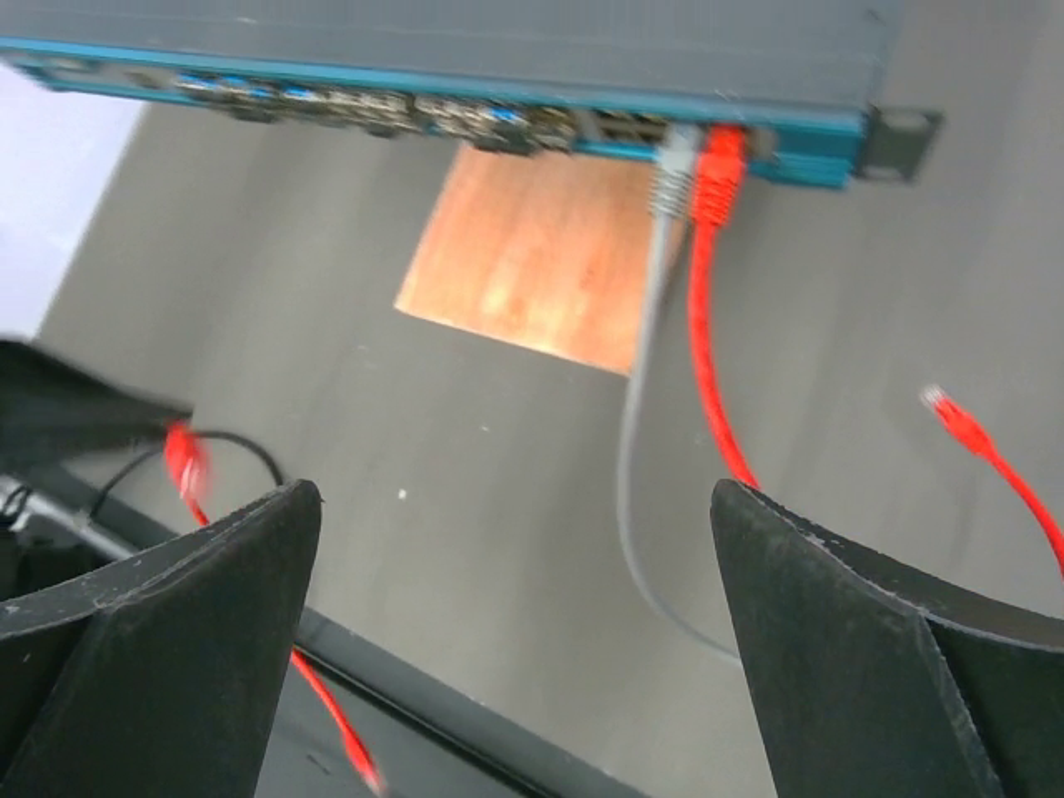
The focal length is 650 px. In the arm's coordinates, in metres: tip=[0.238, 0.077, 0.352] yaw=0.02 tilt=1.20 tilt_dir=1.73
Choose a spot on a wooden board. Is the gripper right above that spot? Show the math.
Wooden board: pixel (529, 258)
Going straight down, the gripper lands at: (678, 573)
Offset right in the image: about -0.105 m
Offset up in the image: about 0.255 m
Image right, in the arm's axes = (cos(yaw), sin(yaw)) = (cos(0.02), sin(0.02)) = (1.000, 0.020)
Image up, in the arm's axes = (-sin(yaw), cos(yaw)) = (-0.020, 1.000)
Move = offset right * image right + offset up * image up = -0.105 * (1.000, 0.020) + 0.255 * (-0.020, 1.000) = (-0.110, 0.253) m
New position = tip + move = (0.238, 0.077) + (-0.110, 0.253) = (0.128, 0.330) m
Length of the move = sqrt((-0.110)^2 + 0.253^2) = 0.276 m
Lined up (within 0.02 m)? 0.276 >= 0.02, so no
